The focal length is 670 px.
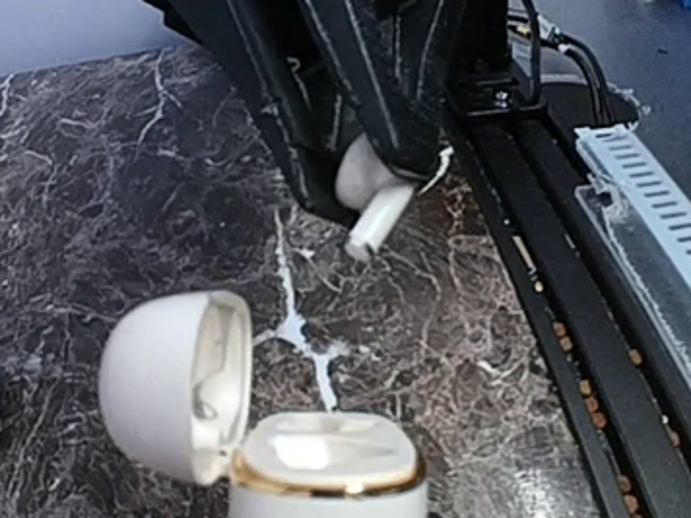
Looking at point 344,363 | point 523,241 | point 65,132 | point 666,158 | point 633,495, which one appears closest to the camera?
point 633,495

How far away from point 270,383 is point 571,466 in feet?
0.442

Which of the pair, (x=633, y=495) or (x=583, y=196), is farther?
(x=583, y=196)

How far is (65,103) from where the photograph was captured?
1.818 ft

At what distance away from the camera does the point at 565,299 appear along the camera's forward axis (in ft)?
1.046

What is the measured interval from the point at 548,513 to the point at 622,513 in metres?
0.029

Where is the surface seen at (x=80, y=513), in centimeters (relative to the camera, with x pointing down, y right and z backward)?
(10.6, -10.6, -24.4)

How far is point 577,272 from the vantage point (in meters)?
0.333

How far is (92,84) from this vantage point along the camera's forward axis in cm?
58.3

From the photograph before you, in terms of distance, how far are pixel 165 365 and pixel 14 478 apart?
23.6 centimetres

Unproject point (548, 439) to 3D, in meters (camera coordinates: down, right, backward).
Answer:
(0.074, 0.083, -0.258)

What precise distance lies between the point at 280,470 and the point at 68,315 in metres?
0.305

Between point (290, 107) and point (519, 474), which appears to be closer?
point (290, 107)

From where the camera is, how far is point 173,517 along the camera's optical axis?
0.797 feet

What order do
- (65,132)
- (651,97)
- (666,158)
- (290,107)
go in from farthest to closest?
(65,132) > (651,97) > (666,158) > (290,107)

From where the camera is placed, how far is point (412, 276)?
0.343m

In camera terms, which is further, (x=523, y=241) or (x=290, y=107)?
(x=523, y=241)

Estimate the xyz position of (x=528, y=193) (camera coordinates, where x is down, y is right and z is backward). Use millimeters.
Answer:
(-38, 111, -391)

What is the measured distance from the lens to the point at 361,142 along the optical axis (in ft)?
0.442

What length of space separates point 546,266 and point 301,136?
0.231 metres

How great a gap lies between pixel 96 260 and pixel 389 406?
0.199m

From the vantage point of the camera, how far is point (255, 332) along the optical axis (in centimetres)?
32.0

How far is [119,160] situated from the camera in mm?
461
